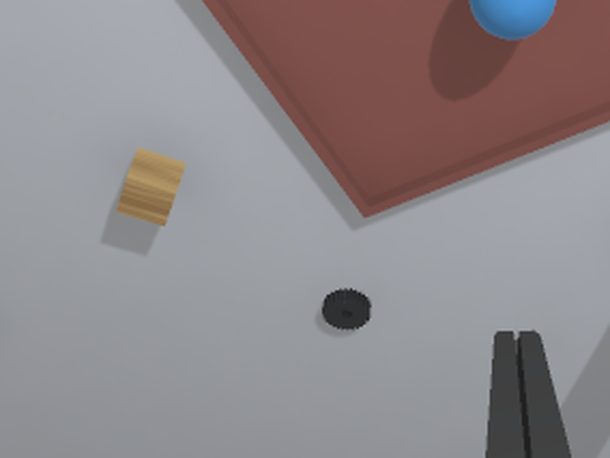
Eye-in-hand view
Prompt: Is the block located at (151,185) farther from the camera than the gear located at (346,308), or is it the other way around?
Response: gear

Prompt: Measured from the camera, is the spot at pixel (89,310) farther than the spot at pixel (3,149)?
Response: Yes.

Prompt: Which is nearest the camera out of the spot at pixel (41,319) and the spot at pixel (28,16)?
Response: spot at pixel (28,16)

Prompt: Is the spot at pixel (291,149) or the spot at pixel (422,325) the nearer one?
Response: spot at pixel (291,149)

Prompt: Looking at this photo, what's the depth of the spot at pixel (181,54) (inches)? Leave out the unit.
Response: 18.9

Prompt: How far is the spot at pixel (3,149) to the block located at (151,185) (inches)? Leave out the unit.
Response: 3.7

